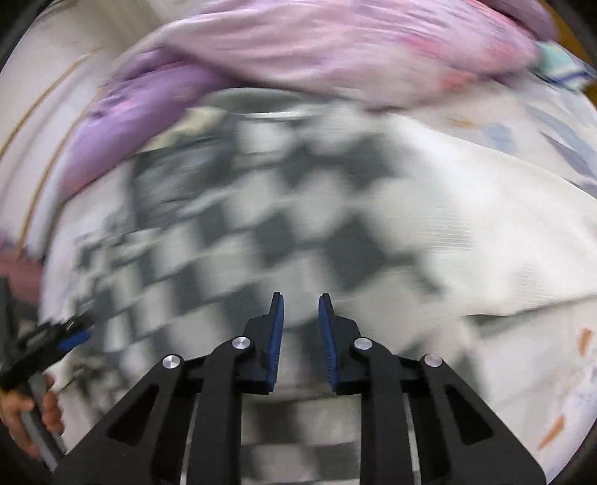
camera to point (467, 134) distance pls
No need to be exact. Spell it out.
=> Twenty centimetres
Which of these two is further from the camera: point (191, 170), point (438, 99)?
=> Point (191, 170)
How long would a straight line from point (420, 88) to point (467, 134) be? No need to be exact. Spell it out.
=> Eight centimetres
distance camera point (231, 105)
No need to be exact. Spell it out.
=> Thirty-three centimetres
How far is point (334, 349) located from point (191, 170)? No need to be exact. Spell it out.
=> Thirty-two centimetres
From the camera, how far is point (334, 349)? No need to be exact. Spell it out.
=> Eight centimetres
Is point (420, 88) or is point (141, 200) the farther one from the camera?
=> Point (141, 200)
